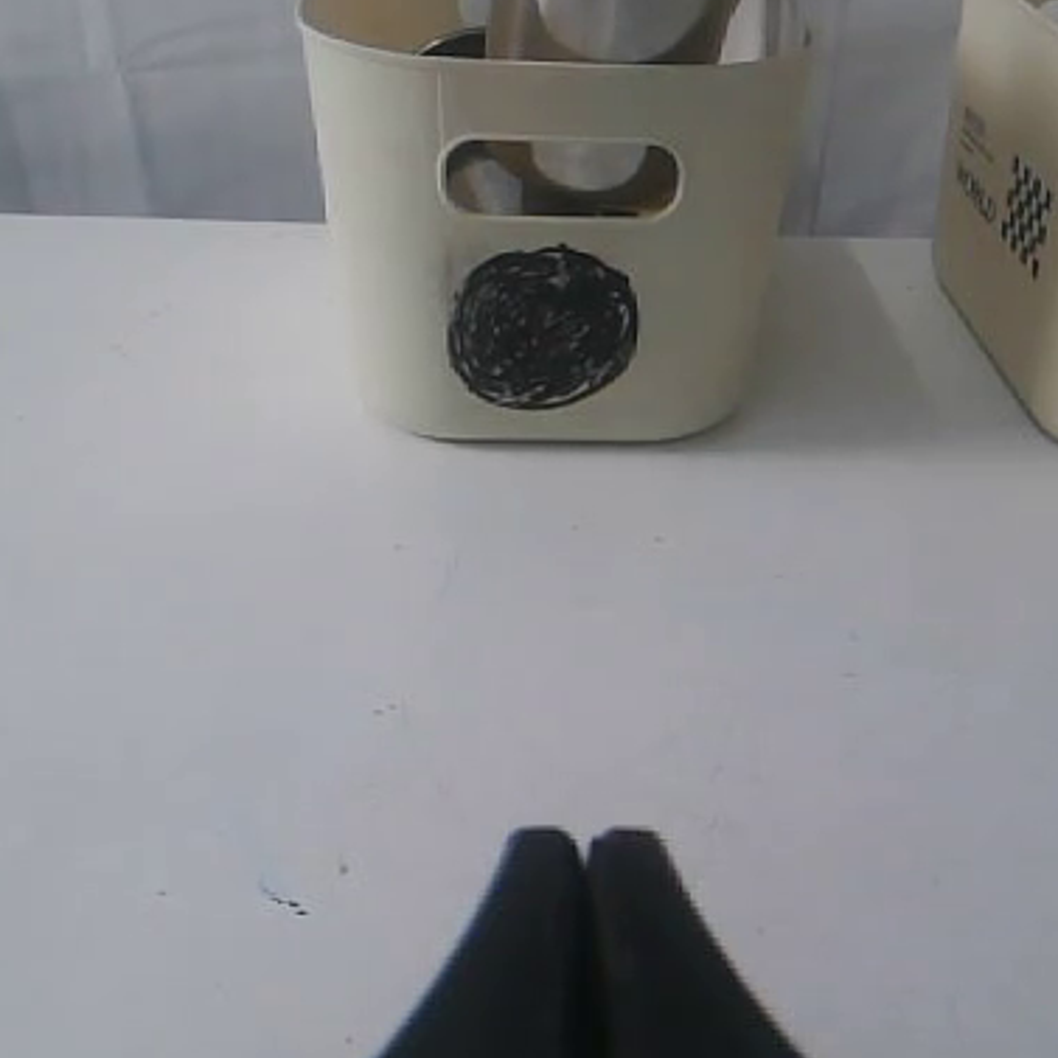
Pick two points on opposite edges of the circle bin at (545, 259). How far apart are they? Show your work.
Real size ≈ 15.4 cm
Opposite edges: (326, 195), (781, 195)
Size in pixels = 781 - 326 = 455 px
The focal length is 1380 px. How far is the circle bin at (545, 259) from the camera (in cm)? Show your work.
Depth = focal length · real size / size in pixels = 1380 · 15.4 / 455 = 46.7 cm
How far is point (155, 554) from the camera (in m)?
0.452
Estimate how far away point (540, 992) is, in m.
0.089
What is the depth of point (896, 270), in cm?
66.8
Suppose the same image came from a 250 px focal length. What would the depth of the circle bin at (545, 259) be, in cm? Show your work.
Depth = focal length · real size / size in pixels = 250 · 15.4 / 455 = 8.5 cm
